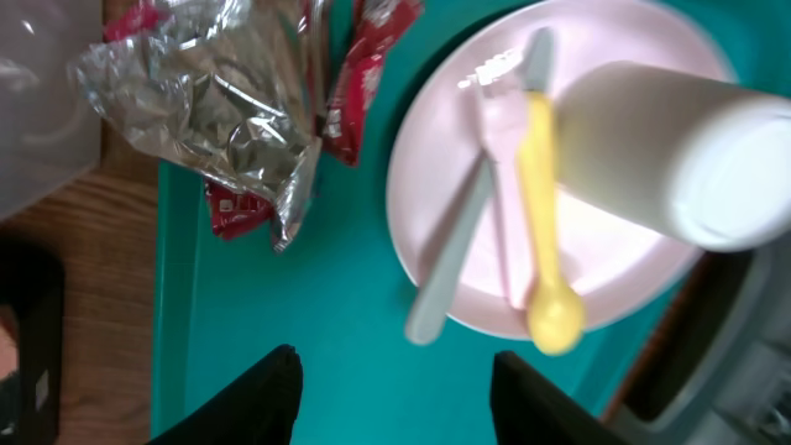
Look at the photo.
(1) How far is the red wrapper @ x=240, y=211 displaced sideways from the gripper fingers? Reply in plain English.
Solution: 0.071 meters left, roughly.
(2) Would the hand remain short of the red wrapper @ x=240, y=211 following a 0.08 meters forward move along its axis? Return a boolean.
Solution: True
